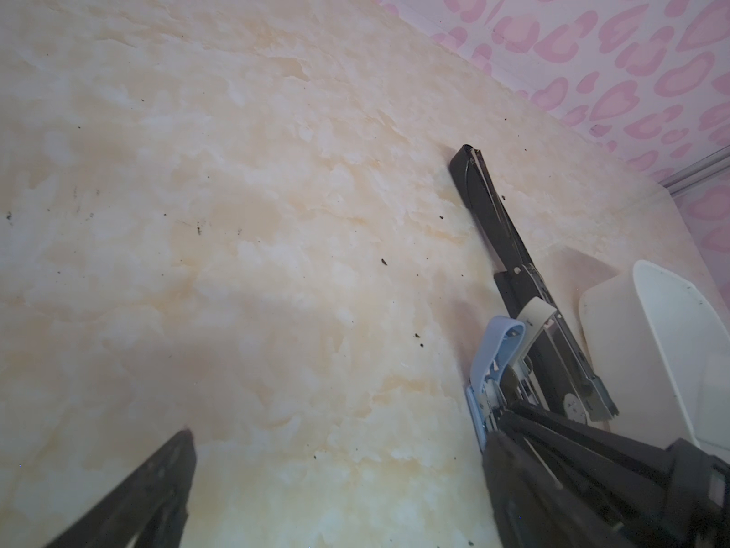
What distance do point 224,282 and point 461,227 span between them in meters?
0.248

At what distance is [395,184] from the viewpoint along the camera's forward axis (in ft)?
1.030

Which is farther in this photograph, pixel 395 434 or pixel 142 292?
pixel 395 434

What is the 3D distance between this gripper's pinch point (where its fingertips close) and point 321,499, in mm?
110

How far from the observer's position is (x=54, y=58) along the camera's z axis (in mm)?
191

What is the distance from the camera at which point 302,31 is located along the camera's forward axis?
33.8 cm

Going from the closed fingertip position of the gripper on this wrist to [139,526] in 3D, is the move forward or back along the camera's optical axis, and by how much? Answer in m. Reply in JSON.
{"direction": "back", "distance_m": 0.029}

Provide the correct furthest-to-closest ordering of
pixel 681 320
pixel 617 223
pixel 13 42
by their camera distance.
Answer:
pixel 617 223 > pixel 681 320 > pixel 13 42

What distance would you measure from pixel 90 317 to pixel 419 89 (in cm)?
41.7

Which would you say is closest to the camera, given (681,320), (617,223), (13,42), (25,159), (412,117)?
(25,159)

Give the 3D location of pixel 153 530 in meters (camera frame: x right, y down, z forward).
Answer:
(-0.055, 0.062, 0.074)

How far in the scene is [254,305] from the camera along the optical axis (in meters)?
0.198

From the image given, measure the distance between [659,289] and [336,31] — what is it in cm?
47.7

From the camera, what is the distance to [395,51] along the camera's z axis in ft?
1.376

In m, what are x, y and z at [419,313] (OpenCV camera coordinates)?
(0.044, 0.031, 0.265)

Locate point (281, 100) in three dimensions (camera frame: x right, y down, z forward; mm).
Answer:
(-80, -152, 281)

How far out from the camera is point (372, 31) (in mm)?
412

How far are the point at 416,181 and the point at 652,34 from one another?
1.682ft

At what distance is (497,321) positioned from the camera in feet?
0.761

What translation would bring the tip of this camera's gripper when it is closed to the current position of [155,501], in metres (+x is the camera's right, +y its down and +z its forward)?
(-0.041, 0.001, -0.023)

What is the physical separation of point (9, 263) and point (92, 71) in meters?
0.145

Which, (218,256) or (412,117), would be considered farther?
(412,117)

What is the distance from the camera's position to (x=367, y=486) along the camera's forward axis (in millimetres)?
192

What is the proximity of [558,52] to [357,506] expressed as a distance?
68.1 centimetres

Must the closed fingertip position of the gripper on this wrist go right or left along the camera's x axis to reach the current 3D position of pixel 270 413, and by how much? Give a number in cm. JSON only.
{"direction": "left", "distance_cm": 4.8}

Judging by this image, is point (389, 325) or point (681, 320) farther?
point (681, 320)

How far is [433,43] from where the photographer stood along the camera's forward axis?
1.587ft
